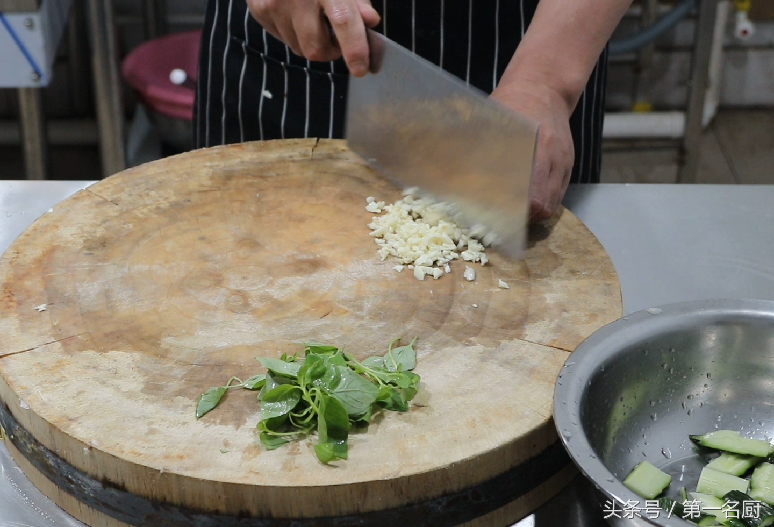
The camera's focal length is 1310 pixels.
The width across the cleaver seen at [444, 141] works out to 10.5cm.
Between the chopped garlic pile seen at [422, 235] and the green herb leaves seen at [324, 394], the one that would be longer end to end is the green herb leaves.
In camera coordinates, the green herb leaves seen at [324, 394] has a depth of 92.0cm.
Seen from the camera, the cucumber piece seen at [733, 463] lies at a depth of 93.9cm.
